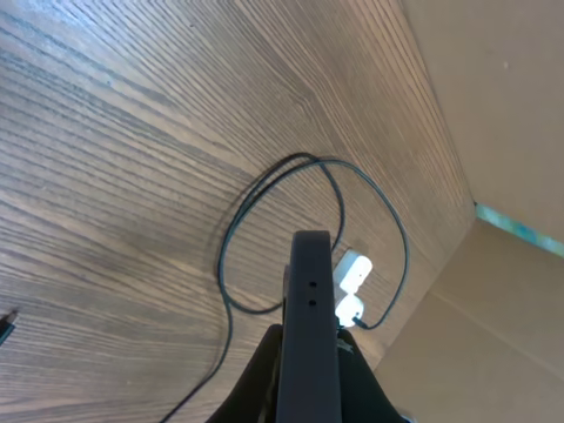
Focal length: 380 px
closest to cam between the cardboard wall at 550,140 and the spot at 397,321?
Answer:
the cardboard wall at 550,140
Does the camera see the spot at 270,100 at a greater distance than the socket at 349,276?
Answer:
no
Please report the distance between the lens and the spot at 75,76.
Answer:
roughly 0.270 metres
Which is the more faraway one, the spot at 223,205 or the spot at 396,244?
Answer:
the spot at 396,244
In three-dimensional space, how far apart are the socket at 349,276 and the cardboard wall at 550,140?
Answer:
roughly 0.329 metres
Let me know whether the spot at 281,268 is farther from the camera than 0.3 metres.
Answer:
yes
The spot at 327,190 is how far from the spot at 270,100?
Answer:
roughly 0.157 metres
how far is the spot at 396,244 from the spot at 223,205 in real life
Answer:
roughly 0.395 metres
